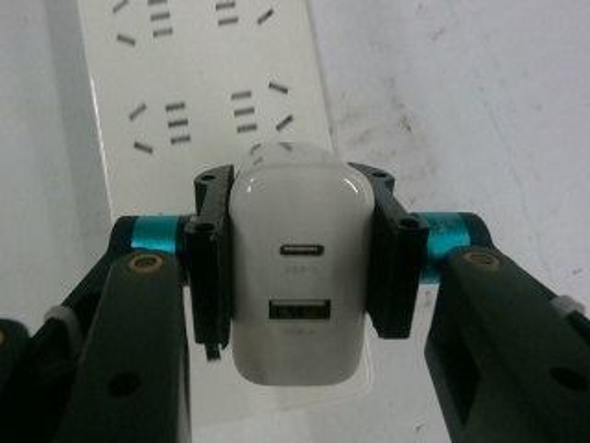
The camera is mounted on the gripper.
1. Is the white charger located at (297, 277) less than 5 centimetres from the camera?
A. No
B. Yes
A
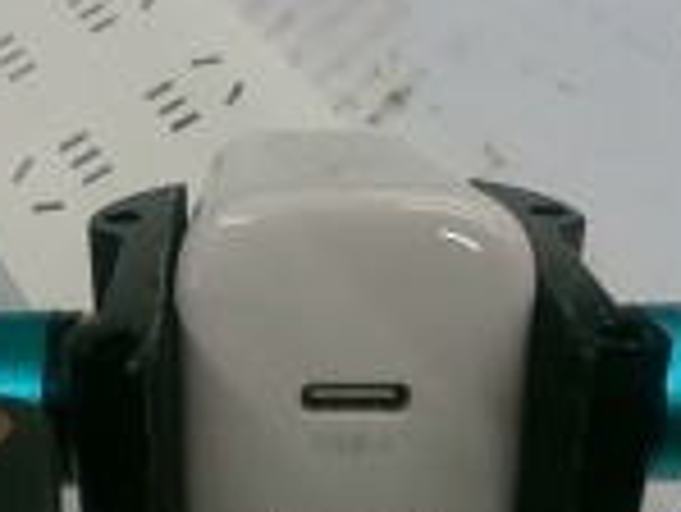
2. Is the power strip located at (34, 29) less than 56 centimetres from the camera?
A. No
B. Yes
B
